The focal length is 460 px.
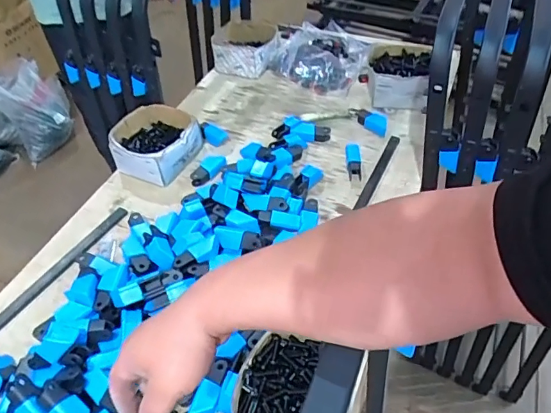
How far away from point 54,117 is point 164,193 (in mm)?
1923

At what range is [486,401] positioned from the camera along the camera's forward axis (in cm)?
135.3

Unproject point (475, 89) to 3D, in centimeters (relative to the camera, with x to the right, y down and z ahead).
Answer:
(34.5, -20.2, 79.8)

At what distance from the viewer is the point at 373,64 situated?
1.162 m

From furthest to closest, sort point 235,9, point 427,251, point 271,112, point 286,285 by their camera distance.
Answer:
point 235,9, point 271,112, point 286,285, point 427,251

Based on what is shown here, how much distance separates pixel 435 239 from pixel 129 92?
39.78 inches

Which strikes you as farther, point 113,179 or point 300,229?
point 113,179

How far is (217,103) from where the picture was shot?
1214mm

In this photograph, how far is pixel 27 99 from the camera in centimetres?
240.9

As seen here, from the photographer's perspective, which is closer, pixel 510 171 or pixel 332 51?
pixel 510 171

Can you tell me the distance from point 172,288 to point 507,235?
534 mm

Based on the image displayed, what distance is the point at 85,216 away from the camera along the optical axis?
36.28 inches

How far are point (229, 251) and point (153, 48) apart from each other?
56.9 cm

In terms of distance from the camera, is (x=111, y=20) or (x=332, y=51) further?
(x=332, y=51)

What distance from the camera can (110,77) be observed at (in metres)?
1.145

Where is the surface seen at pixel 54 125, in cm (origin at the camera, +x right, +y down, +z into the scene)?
(-119.9, -44.0, 251.3)

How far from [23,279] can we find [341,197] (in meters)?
0.612

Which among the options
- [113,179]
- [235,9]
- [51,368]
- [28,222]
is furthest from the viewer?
[28,222]

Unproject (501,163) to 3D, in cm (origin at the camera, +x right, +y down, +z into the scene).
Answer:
(39.2, -7.5, 80.1)

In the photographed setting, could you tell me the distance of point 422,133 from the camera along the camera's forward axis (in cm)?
104.0

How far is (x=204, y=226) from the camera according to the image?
2.729ft

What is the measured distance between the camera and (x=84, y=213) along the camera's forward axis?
92.9cm

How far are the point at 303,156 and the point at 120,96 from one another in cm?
50.3
